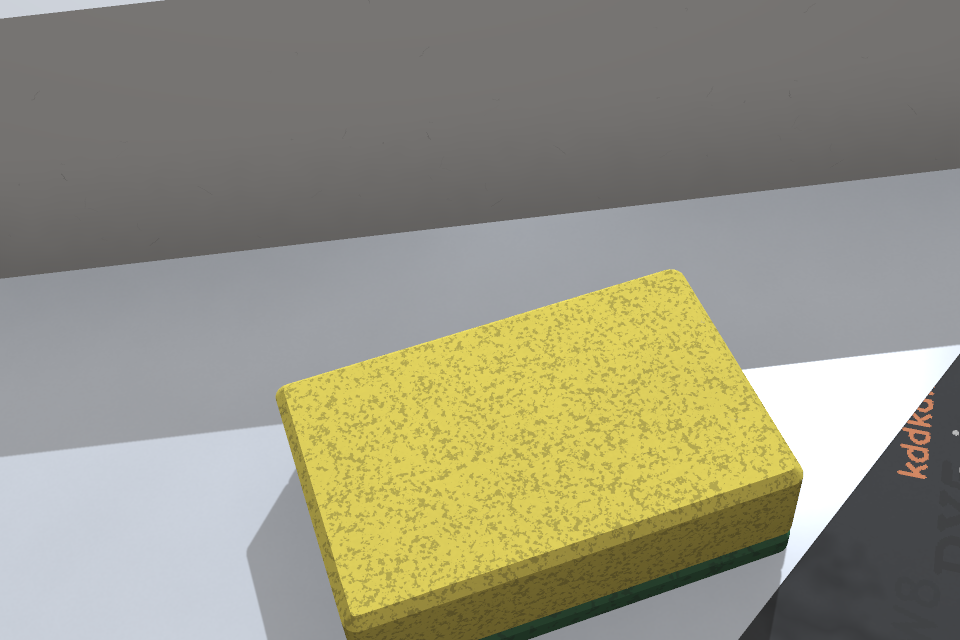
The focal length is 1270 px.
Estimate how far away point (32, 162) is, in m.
0.289
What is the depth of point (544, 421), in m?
0.243
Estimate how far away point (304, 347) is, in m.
0.295
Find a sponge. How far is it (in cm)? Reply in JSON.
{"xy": [539, 468], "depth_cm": 23.6}
